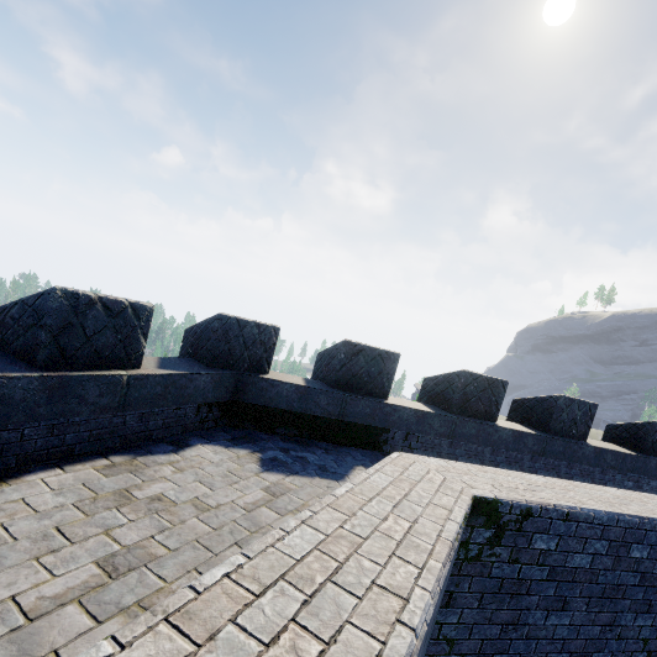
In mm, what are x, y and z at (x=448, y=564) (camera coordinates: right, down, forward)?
(807, 1604, 2608)

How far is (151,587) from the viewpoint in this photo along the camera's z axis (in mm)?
2878

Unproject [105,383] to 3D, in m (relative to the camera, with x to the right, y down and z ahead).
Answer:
(-2.73, 0.69, 4.66)

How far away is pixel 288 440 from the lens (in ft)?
24.2

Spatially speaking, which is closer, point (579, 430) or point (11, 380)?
point (11, 380)

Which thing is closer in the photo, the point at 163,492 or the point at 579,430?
the point at 163,492

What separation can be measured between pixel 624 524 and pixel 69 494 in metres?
6.30

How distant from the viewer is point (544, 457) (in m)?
9.71

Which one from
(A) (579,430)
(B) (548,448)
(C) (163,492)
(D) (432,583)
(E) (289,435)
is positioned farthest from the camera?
(A) (579,430)

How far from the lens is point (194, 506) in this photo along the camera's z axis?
4.21 m

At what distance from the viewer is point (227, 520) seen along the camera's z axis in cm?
409

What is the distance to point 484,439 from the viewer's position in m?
9.06

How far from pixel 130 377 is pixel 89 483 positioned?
1391mm

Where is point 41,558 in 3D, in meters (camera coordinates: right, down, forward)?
(-2.24, 1.80, 2.86)

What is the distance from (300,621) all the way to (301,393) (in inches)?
231

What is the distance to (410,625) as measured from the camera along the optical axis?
6.09 feet

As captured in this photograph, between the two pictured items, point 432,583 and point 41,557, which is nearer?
point 432,583

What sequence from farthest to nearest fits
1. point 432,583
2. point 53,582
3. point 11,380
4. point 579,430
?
point 579,430, point 11,380, point 53,582, point 432,583

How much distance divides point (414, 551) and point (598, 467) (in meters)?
10.3

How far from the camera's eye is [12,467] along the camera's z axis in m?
3.90

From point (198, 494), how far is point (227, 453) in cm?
141

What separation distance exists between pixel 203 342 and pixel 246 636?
5878 millimetres

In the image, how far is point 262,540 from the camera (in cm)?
220
